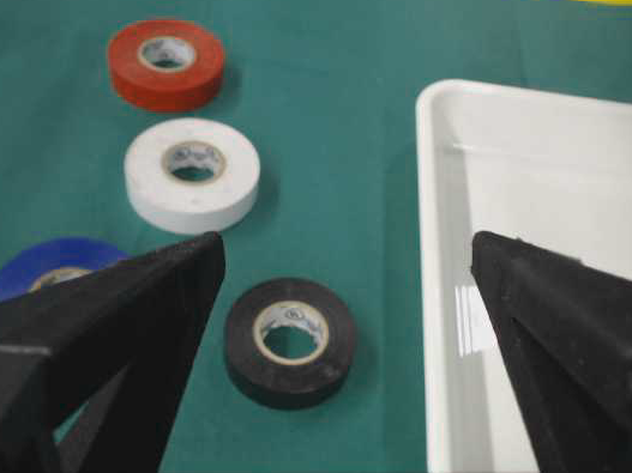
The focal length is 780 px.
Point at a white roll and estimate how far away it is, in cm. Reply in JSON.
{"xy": [192, 169], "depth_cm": 46.0}
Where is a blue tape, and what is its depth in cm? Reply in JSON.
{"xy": [13, 280], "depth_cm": 37.2}
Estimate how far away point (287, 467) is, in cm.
35.2
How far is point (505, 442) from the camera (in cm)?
38.0
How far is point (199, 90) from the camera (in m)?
0.487
